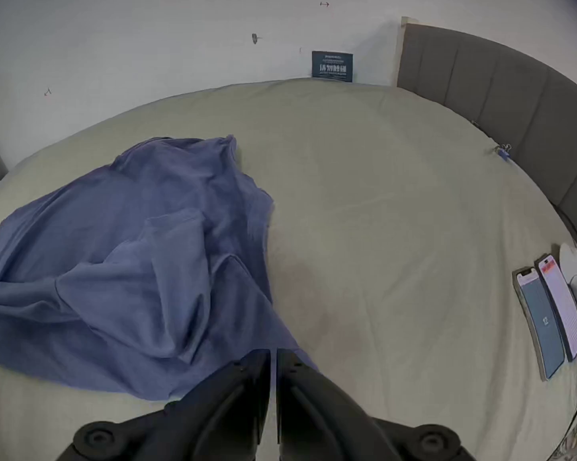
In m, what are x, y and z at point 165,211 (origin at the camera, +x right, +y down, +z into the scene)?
(-0.139, -0.024, 0.233)

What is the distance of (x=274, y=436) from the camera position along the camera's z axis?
0.365 ft

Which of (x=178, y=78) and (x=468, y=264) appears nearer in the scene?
(x=468, y=264)

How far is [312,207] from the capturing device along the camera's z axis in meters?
0.244

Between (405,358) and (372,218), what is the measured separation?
0.143 meters

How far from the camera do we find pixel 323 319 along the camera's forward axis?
0.165 meters

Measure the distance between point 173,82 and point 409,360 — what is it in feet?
3.505

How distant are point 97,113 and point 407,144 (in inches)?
46.16

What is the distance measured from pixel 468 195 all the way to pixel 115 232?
0.474 meters

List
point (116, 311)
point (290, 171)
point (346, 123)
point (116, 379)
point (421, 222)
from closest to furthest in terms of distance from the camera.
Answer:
point (116, 379)
point (116, 311)
point (421, 222)
point (290, 171)
point (346, 123)

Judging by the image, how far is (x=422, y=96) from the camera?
25.10 inches

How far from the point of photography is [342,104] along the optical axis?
498mm

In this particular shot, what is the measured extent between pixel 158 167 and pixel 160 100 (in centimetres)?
71.7

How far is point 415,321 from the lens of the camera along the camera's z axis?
161mm

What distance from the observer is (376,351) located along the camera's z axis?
5.81 inches

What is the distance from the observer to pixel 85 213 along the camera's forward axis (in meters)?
0.242

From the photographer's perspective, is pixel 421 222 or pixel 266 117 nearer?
pixel 421 222

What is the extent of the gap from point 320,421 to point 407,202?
0.849ft

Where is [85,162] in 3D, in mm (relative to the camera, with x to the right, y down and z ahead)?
(-466, -175, 371)

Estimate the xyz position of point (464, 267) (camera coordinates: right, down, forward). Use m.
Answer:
(0.186, 0.034, 0.191)

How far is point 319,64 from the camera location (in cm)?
78.0

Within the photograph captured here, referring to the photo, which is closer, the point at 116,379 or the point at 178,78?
the point at 116,379

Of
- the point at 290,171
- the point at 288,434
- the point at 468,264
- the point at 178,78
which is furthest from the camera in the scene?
the point at 178,78
